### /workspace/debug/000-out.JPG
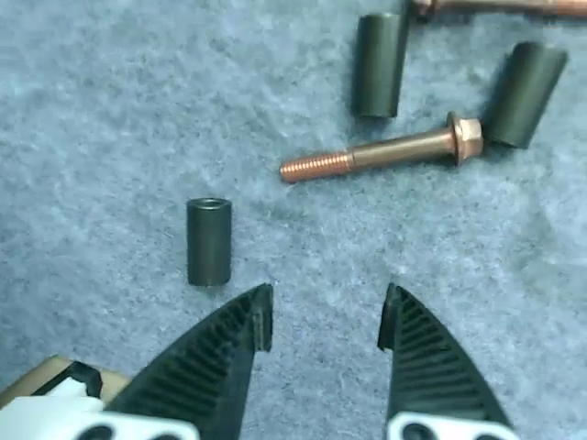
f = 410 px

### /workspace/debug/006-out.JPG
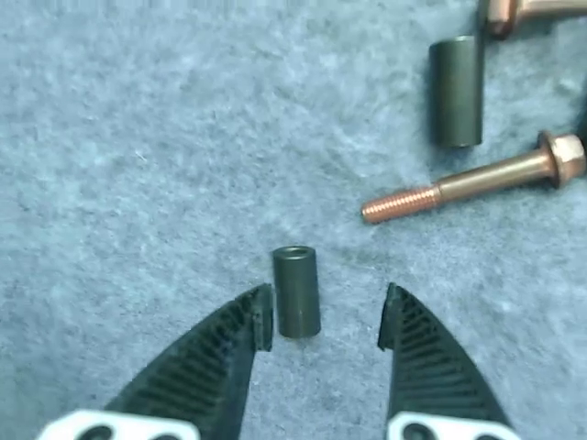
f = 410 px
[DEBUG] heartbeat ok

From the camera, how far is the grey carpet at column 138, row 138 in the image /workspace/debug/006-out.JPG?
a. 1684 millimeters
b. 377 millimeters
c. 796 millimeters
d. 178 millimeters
d
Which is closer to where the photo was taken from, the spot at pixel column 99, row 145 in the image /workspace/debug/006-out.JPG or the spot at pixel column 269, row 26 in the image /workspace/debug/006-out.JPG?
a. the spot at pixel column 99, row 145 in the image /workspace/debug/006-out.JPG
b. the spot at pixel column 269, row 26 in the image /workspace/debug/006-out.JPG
b
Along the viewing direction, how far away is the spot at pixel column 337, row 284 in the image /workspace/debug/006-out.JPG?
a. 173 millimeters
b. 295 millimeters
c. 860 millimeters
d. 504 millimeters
a
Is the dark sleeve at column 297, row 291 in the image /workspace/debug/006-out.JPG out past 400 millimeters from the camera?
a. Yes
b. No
b
